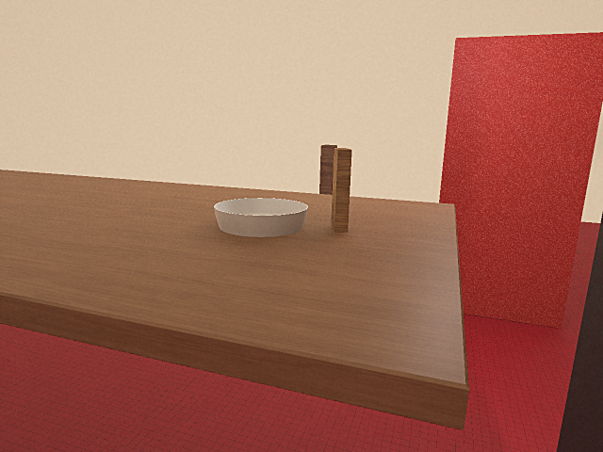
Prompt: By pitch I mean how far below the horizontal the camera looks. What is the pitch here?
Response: 13°

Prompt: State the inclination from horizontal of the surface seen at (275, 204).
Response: 79°

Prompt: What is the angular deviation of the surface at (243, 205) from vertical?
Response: 12°

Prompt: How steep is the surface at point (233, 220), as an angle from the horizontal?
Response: 79°

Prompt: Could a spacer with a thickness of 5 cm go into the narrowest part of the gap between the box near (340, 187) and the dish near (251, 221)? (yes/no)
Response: no

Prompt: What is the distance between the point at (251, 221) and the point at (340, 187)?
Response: 13 cm

